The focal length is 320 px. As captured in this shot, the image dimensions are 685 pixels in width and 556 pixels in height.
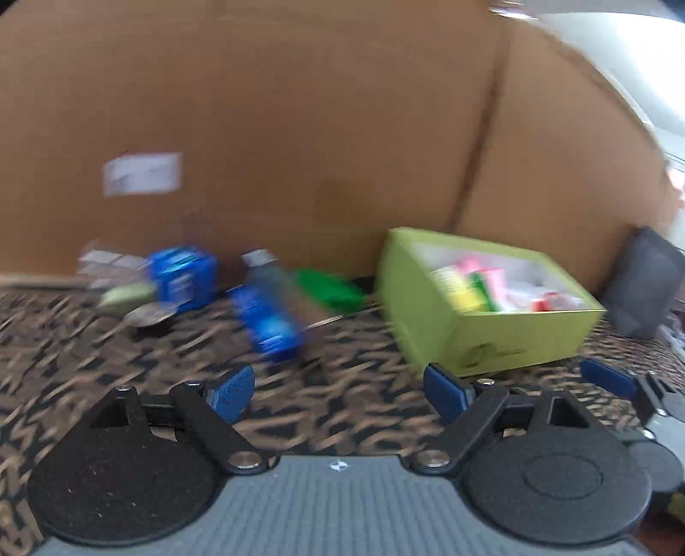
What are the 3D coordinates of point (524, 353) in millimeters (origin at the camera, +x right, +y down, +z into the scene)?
(211, 73, 314)

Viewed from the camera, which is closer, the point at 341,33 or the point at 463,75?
the point at 341,33

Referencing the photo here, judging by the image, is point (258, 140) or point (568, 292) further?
point (568, 292)

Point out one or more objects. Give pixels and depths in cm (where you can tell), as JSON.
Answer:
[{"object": "blue bottle", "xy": [268, 316], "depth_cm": 30.1}, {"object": "green pack", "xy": [329, 289], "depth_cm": 35.9}, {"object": "blue box", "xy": [183, 279], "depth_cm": 29.5}, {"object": "tall cardboard wall", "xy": [300, 129], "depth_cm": 30.4}, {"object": "lime-green box", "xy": [492, 337], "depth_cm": 27.7}, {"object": "dark grey bag", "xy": [646, 291]}]

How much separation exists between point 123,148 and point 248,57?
160mm

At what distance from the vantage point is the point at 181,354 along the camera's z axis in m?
0.26

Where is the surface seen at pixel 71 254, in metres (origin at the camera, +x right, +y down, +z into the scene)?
(-0.332, -0.044, 0.291)

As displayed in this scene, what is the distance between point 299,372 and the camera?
0.28 meters

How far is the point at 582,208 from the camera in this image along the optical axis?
45.0cm

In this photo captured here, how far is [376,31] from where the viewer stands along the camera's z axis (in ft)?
0.84

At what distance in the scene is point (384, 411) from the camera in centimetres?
25.8

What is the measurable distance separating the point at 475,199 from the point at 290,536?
44.0 centimetres

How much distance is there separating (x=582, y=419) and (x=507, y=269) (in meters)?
0.43

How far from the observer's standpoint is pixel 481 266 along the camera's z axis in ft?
1.41

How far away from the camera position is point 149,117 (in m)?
0.25

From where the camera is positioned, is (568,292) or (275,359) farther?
(568,292)

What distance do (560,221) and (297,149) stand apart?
0.46 m

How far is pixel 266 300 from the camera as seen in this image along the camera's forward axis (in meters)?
0.31
